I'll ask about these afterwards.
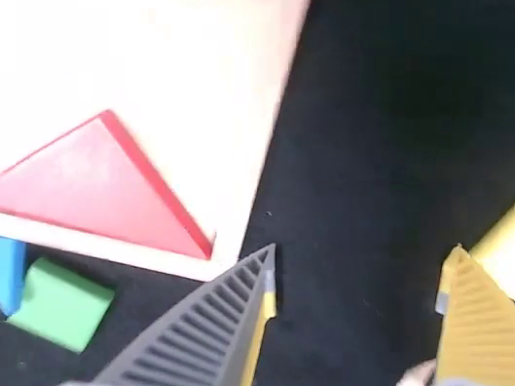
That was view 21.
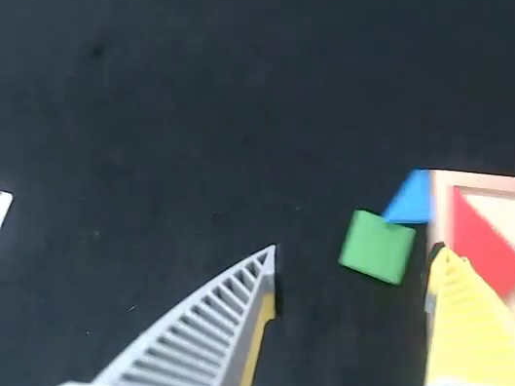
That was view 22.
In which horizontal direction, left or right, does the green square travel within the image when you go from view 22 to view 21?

Left.

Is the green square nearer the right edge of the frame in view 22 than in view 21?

Yes.

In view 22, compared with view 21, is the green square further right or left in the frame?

Right.

